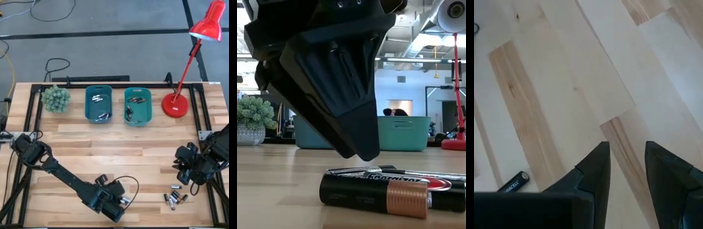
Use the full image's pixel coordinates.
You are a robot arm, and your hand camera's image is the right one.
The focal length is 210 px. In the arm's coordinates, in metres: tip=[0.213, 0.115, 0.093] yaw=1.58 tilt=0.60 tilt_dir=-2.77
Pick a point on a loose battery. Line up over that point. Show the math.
Loose battery: at (513, 183)
Where the gripper would land: (641, 154)
Error right in the image ~ -0.129 m
Error up in the image ~ -0.029 m
Image right, in the arm's axes = (cos(yaw), sin(yaw)) = (cos(1.58), sin(1.58)) = (-0.009, 1.000)
Image up, in the arm's axes = (-sin(yaw), cos(yaw)) = (-1.000, -0.009)
Move = error right * image right + error up * image up = -0.129 * (-0.009, 1.000) + (-0.029) * (-1.000, -0.009) = (0.030, -0.129) m
New position = tip + move = (0.213, 0.115) + (0.030, -0.129) = (0.243, -0.014) m
Length of the move = sqrt(0.030**2 + (-0.129)**2) = 0.132 m
Lined up before the move (within 0.02 m)? 0.132 >= 0.02, so no
